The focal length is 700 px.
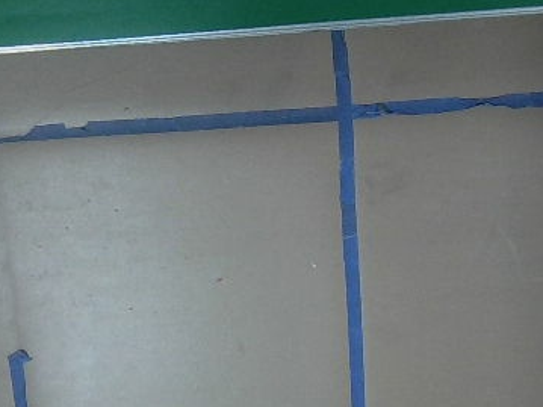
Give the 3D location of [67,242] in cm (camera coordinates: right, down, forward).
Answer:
(-14.3, 2.8, 50.0)

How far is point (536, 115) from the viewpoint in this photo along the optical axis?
466 millimetres

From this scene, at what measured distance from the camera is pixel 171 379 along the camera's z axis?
0.506 metres

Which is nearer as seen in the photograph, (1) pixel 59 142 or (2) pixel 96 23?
(2) pixel 96 23

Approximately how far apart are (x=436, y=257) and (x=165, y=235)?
0.190m

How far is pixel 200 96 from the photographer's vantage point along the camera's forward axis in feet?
1.579

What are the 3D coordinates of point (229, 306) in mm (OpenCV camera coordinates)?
(-30, 73, 497)

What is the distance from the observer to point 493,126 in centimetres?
46.9

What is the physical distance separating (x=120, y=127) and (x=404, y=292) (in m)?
0.227

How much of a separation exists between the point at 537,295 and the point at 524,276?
0.058ft

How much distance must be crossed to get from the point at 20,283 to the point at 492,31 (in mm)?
369

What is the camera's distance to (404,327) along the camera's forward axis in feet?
1.604

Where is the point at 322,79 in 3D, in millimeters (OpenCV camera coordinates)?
(35, -83, 474)

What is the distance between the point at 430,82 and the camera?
1.538 ft

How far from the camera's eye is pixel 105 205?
0.495 m

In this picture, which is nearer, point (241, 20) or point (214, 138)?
point (241, 20)

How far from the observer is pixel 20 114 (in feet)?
1.614

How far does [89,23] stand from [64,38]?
1.7 centimetres

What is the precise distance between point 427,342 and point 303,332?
0.292ft

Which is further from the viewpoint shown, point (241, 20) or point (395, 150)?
point (395, 150)

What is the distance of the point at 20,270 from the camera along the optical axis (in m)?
0.505
